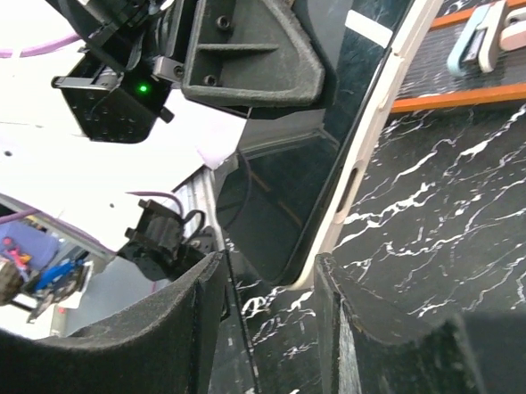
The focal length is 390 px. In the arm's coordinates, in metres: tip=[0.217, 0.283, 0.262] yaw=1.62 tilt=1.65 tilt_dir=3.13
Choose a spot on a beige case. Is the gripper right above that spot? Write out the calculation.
Beige case: at (416, 23)
Going straight down, the gripper lands at: (283, 273)
Offset right in the image: about 0.084 m
Offset up in the image: about 0.037 m
Image right, in the arm's axes = (cos(yaw), sin(yaw)) = (cos(1.62), sin(1.62)) = (-0.049, 0.999)
Image up, in the arm's axes = (-sin(yaw), cos(yaw)) = (-0.999, -0.049)
Move = offset right * image right + offset up * image up = 0.084 * (-0.049, 0.999) + 0.037 * (-0.999, -0.049) = (-0.041, 0.082) m
Goal = tip + move = (0.217, 0.283) + (-0.041, 0.082) = (0.176, 0.365) m
Distance to move = sqrt((-0.041)^2 + 0.082^2) = 0.092 m
Lined up (within 0.02 m)? 0.092 >= 0.02, so no
